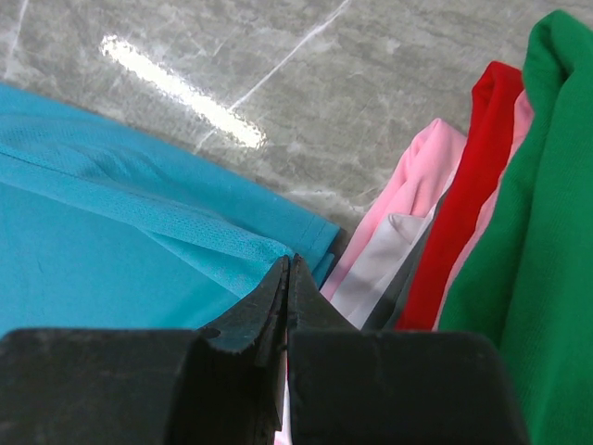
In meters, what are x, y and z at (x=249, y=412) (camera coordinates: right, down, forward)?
(-0.009, 0.032, 0.060)

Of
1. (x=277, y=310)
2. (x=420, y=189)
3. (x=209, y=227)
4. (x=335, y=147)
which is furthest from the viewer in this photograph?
(x=335, y=147)

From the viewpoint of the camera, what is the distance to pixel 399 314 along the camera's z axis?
172 millimetres

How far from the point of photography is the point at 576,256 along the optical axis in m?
0.102

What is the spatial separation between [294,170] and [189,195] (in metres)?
0.062

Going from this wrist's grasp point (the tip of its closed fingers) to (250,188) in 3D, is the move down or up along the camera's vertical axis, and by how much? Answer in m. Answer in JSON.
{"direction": "up", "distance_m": 0.037}

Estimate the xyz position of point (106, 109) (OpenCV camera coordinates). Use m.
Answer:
(-0.120, -0.067, 0.219)

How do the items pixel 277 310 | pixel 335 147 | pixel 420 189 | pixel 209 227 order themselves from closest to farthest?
pixel 277 310 → pixel 209 227 → pixel 420 189 → pixel 335 147

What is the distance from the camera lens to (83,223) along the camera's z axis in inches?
8.81

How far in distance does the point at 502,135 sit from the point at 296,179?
0.356 feet

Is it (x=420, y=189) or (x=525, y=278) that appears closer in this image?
(x=525, y=278)

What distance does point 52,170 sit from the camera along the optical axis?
203 millimetres

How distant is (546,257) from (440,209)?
0.213 ft

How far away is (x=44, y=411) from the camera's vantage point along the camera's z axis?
30 mm

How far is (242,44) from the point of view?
211 mm

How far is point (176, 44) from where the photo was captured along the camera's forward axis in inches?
8.41

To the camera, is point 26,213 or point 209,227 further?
point 26,213

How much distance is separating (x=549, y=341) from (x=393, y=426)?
9.2 centimetres

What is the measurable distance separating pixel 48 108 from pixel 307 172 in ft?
0.528

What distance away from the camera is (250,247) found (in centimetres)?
16.3

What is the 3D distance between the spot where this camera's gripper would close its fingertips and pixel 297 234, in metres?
0.060

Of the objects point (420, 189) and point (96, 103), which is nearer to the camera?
point (420, 189)

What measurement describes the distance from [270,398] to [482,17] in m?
0.227

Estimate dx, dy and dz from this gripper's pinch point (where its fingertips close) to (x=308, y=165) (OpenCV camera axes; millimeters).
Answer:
(8, -51, 65)

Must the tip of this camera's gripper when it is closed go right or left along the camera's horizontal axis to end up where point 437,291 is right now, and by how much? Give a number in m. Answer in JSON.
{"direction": "right", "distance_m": 0.061}

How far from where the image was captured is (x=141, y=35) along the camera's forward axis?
0.703ft

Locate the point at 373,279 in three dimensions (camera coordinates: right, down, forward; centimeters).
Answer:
(3.6, 3.1, 18.9)
